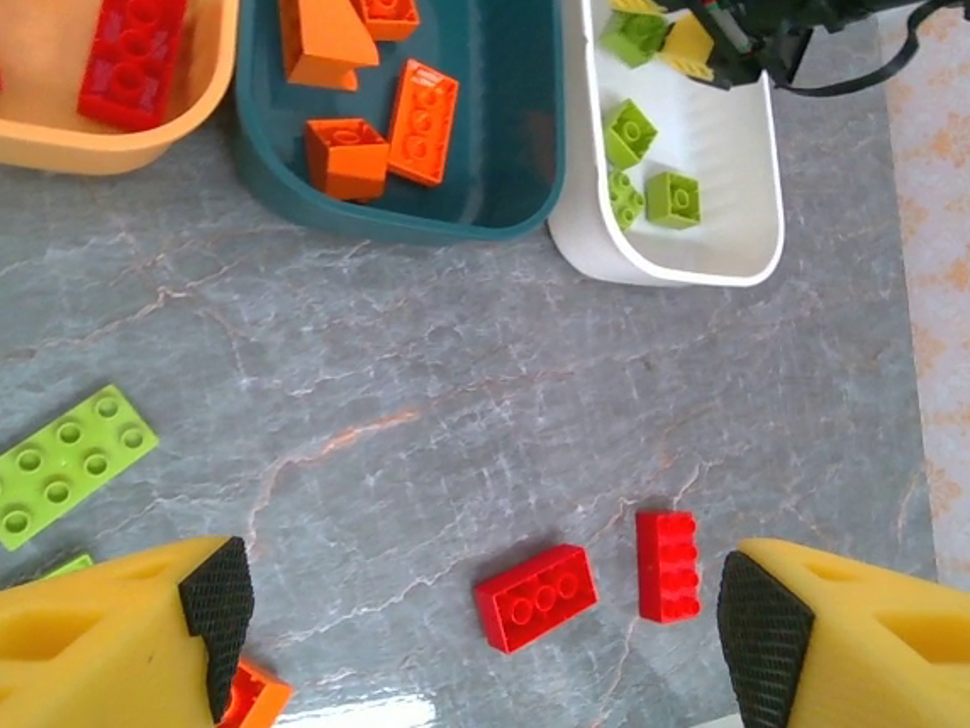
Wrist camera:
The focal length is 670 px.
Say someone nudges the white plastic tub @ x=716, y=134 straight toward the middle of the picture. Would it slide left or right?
left

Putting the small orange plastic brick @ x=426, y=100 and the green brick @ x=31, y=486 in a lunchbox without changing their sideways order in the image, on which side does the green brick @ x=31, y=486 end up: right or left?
left

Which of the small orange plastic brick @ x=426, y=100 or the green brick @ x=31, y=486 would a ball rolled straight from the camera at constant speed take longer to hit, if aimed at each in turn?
the small orange plastic brick

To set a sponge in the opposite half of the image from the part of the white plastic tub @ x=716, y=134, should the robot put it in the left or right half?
left

